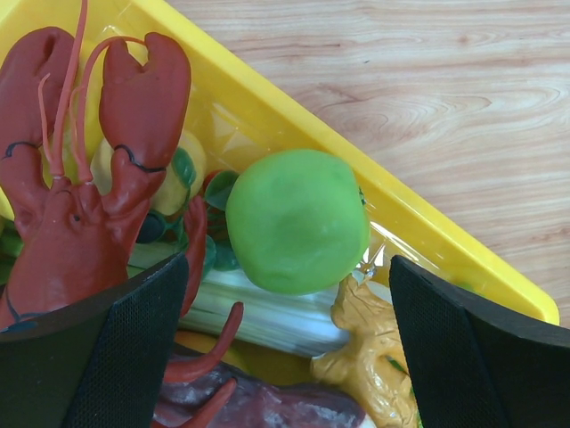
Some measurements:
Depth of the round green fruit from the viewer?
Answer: 6.4 inches.
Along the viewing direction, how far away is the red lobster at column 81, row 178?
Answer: 6.1 inches.
